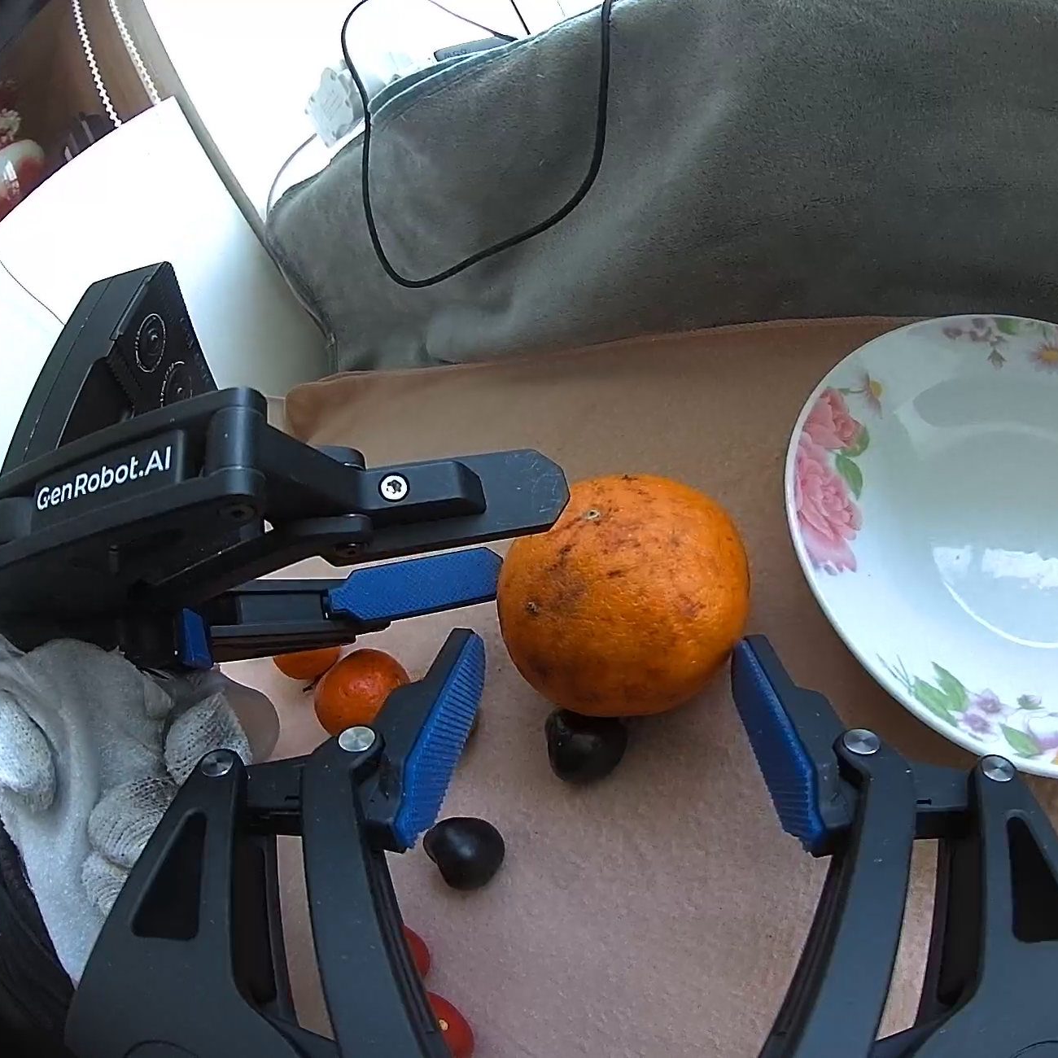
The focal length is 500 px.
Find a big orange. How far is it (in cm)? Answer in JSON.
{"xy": [622, 595], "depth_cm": 11.3}
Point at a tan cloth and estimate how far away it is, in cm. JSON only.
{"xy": [682, 855], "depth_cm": 11.2}
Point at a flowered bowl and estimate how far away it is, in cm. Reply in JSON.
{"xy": [837, 489], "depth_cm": 14.4}
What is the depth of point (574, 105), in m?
0.169
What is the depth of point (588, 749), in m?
0.130
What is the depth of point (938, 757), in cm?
10.1
